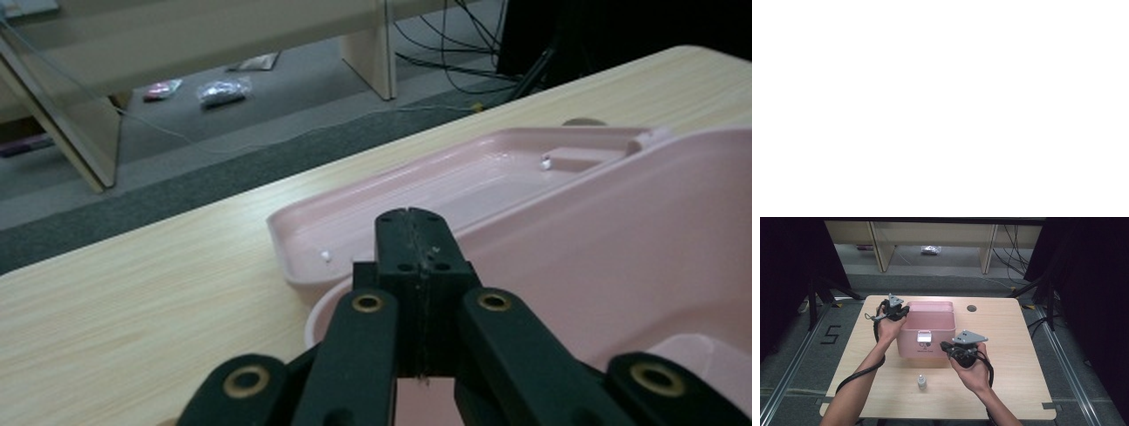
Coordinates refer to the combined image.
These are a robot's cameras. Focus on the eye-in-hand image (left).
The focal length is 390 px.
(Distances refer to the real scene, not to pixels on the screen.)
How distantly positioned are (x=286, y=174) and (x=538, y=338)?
1.389 metres

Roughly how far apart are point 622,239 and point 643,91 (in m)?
0.331

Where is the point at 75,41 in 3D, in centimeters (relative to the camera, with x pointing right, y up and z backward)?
(-89.4, 51.2, -113.6)

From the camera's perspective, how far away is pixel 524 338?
60 millimetres

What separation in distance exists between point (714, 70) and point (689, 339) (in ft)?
1.265

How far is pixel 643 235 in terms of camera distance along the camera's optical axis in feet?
0.627

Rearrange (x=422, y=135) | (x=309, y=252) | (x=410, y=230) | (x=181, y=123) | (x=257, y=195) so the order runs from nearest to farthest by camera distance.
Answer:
(x=410, y=230)
(x=309, y=252)
(x=257, y=195)
(x=422, y=135)
(x=181, y=123)

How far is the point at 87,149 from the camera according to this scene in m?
1.347

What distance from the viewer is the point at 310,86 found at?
1.871 metres

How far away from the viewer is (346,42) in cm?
186.4

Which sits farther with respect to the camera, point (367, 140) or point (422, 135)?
point (367, 140)

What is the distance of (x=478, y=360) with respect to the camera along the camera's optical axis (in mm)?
64

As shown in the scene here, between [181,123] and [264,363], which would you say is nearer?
[264,363]

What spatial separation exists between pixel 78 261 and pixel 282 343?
20.1 centimetres

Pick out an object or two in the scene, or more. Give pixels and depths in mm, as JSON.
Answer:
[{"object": "lid", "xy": [443, 189], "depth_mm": 327}, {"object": "box", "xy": [623, 267], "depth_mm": 192}]

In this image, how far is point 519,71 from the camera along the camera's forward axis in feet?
4.626

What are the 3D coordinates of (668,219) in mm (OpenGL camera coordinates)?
(148, -3, -194)

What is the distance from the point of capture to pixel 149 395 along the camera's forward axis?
230 millimetres
